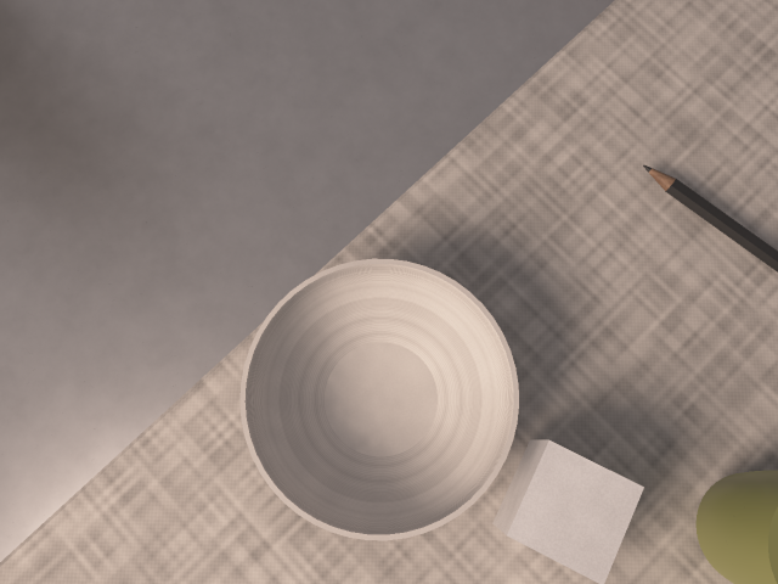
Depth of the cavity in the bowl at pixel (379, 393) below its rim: 3 centimeters
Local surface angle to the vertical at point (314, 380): 61 deg
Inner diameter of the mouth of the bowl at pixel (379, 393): 11 centimeters
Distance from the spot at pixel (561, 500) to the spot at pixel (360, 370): 10 centimeters
